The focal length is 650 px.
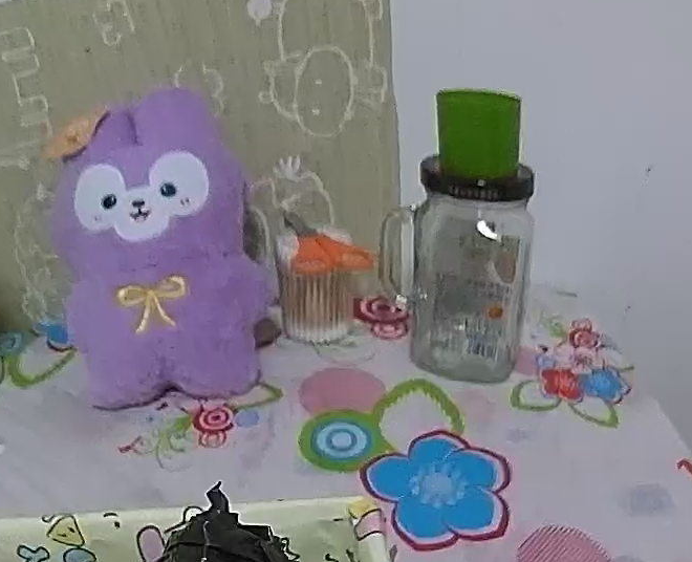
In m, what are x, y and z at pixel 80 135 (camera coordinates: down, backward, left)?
(-0.111, -0.426, 0.179)

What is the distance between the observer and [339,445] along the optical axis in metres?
0.371

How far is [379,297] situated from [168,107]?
0.224m

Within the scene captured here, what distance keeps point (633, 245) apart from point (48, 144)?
0.500m

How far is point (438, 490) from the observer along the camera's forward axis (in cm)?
33.6

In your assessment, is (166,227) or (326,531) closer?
(326,531)

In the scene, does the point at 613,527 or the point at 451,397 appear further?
the point at 451,397

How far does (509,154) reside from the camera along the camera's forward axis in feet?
1.238

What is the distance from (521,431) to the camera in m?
0.381

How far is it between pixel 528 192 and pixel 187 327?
0.744 feet

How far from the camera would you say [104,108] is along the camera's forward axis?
0.456m

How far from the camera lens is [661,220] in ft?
1.793

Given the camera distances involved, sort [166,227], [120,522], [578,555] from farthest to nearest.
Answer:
[166,227], [578,555], [120,522]

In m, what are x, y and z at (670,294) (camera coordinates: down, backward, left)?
(-0.007, -0.578, -0.317)

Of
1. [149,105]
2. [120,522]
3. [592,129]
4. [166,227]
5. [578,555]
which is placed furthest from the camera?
[592,129]

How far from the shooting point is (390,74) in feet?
1.571

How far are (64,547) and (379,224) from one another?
1.260 ft

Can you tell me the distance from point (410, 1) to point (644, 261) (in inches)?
11.97

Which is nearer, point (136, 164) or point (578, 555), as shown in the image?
point (578, 555)

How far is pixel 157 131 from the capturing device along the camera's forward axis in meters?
0.432

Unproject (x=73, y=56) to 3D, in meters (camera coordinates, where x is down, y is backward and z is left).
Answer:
(-0.181, -0.440, 0.190)

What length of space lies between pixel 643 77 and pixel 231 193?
0.358 metres

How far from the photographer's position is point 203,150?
428mm
